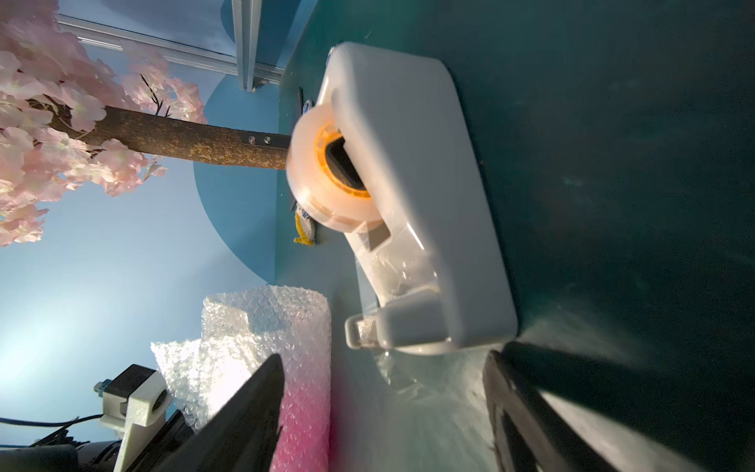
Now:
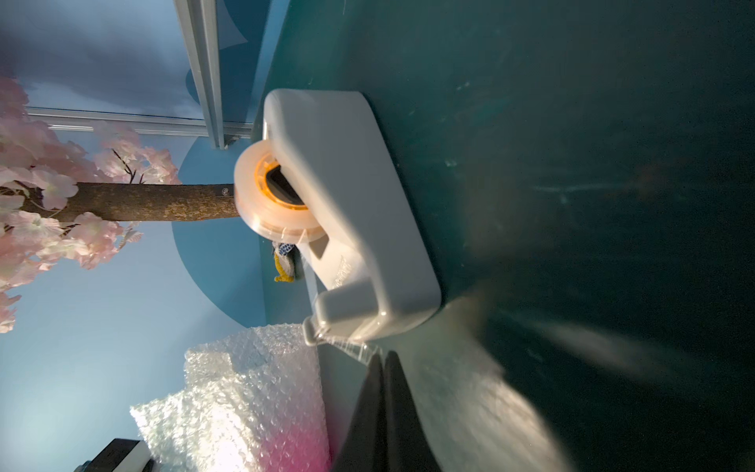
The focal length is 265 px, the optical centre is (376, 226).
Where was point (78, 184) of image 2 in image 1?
[106, 108]
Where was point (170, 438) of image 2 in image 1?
[185, 377]
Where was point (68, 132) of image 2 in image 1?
[97, 49]
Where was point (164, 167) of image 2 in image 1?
[191, 102]
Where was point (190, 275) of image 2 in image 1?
[206, 215]
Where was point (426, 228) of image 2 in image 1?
[508, 248]
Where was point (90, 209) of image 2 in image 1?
[116, 136]
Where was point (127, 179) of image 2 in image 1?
[154, 109]
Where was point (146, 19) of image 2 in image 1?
out of view
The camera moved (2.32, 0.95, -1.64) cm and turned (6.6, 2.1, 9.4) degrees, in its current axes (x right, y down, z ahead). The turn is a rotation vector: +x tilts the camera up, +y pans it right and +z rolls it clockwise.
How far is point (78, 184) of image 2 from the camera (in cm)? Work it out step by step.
In image 1: (106, 108)
Lens distortion: small, but non-square pixels can throw off triangulation
Depth ≈ 34.5 cm
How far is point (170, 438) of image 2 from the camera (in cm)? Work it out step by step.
In image 1: (185, 377)
Lens distortion: small, but non-square pixels can throw off triangulation
Depth ≈ 21.9 cm
